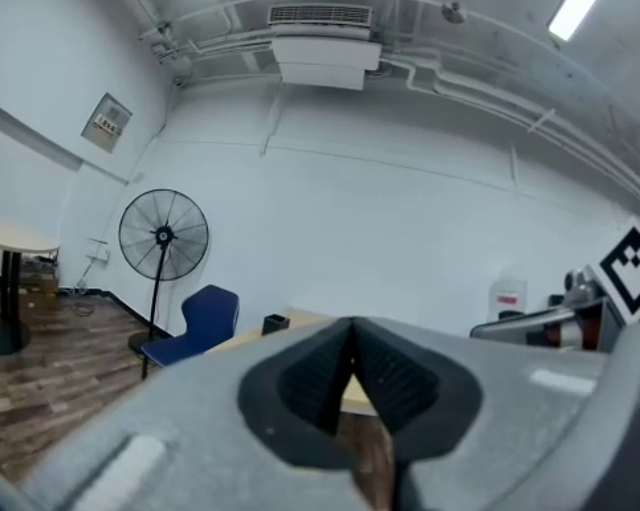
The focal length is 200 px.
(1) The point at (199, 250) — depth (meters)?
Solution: 1.748m.
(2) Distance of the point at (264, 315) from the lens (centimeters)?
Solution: I'd estimate 167.4cm.
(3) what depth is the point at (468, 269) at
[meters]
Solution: It's about 1.491m away.
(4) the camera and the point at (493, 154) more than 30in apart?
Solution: Yep.
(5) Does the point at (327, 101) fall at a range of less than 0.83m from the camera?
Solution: Nope.
